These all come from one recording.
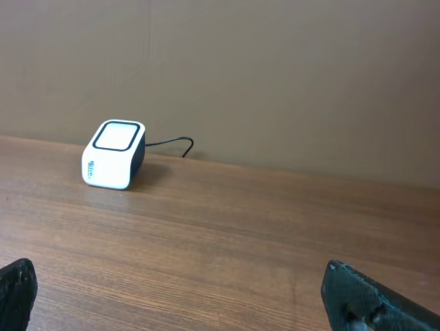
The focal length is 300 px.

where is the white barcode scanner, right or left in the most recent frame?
left
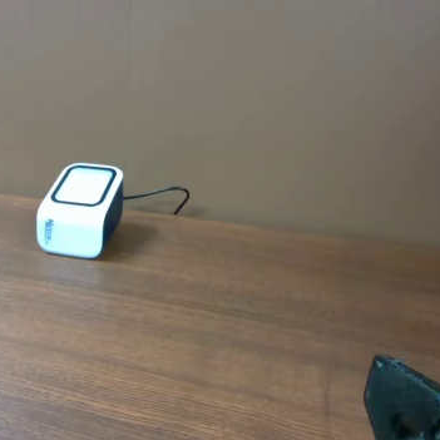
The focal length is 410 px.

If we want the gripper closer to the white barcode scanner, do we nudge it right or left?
left
